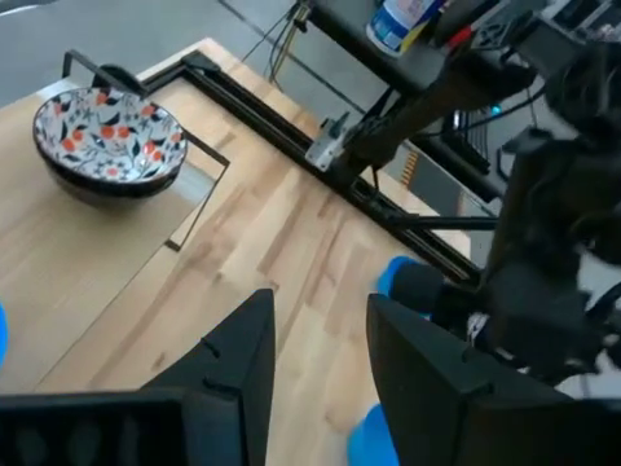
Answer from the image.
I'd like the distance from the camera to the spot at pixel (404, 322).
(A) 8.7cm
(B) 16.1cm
(A)
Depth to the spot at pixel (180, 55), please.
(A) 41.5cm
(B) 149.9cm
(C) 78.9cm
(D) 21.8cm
(C)
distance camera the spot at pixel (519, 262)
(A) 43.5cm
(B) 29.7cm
(B)
